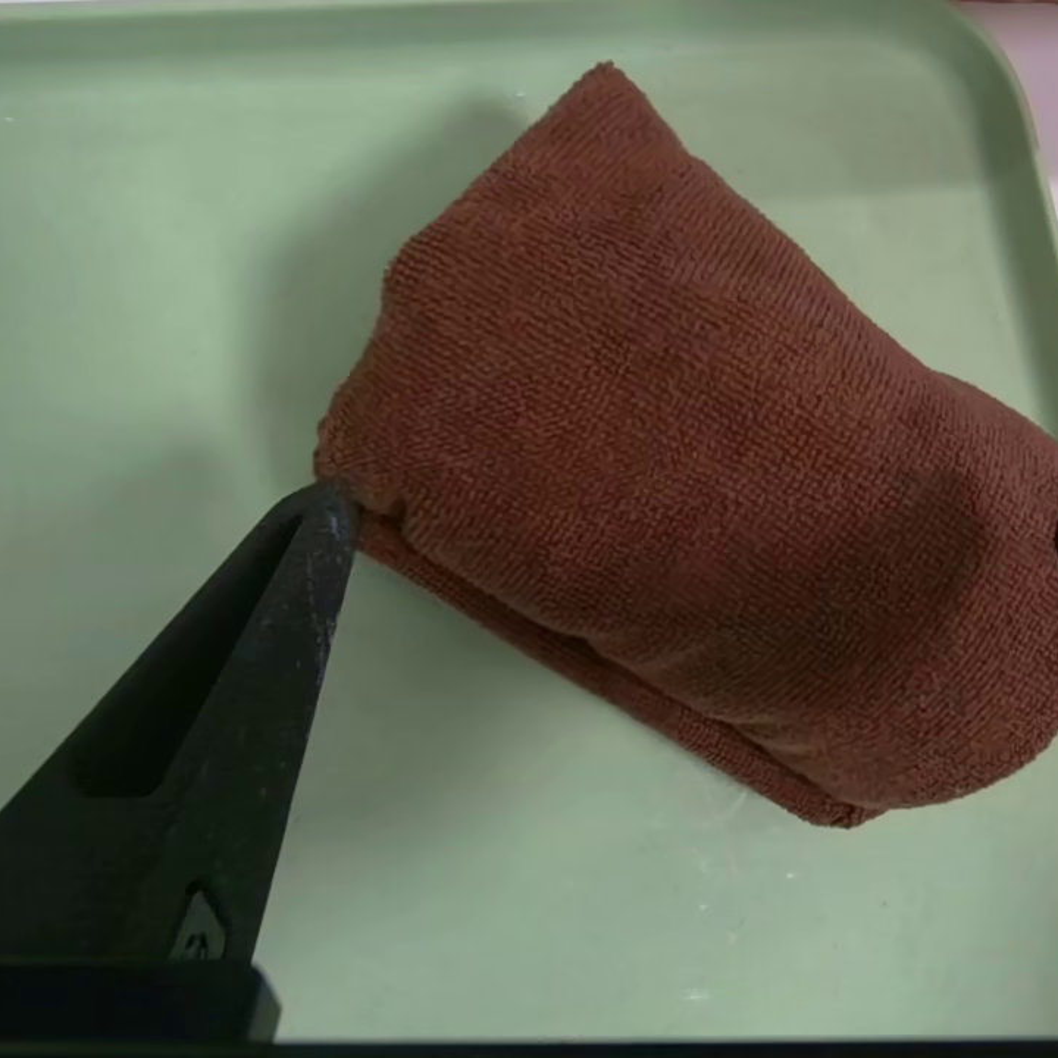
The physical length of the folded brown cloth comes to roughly 12.3 cm.
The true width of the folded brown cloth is 8.1 cm.
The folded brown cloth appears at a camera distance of 13.6 cm.
